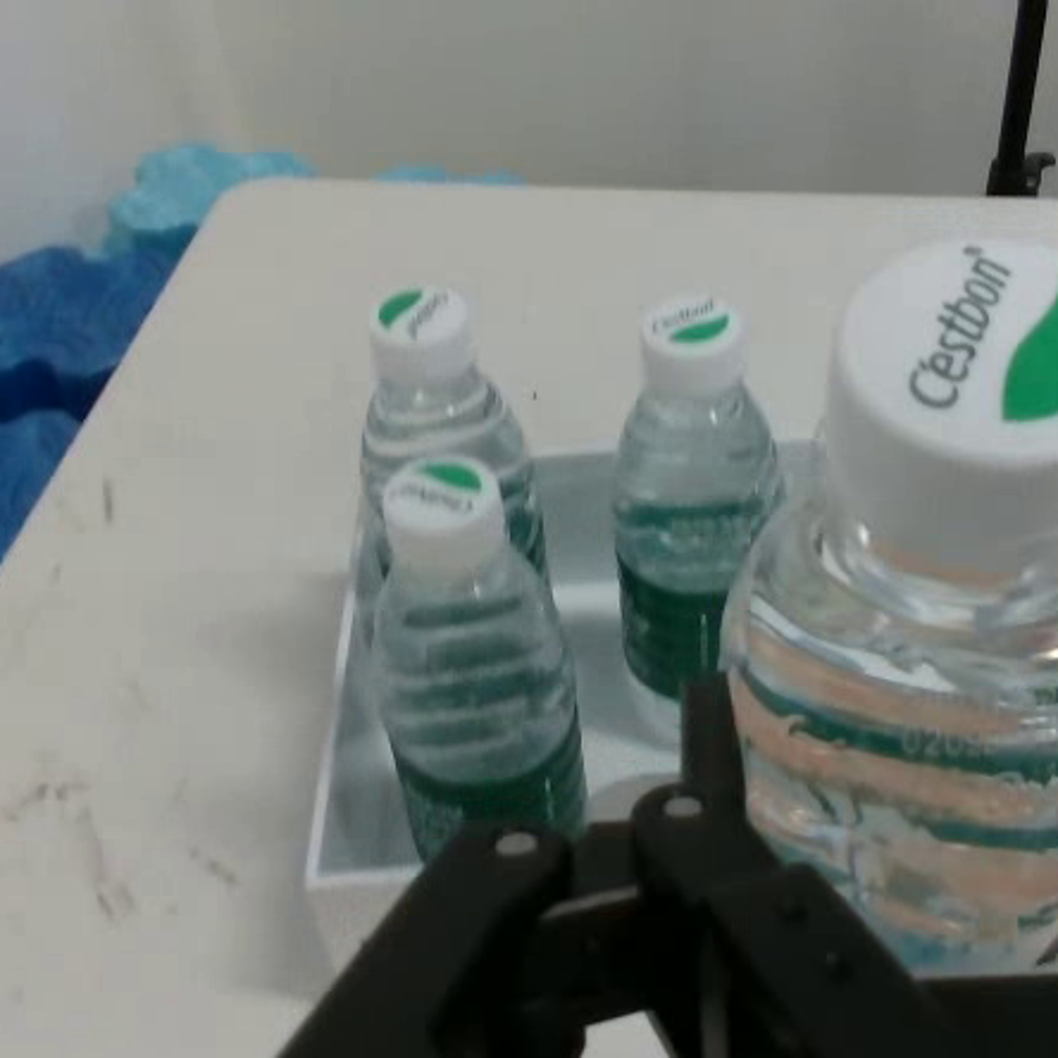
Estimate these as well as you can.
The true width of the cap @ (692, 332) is 0.032 meters.
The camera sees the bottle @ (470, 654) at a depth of 0.407 meters.
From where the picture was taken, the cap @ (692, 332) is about 0.441 meters away.
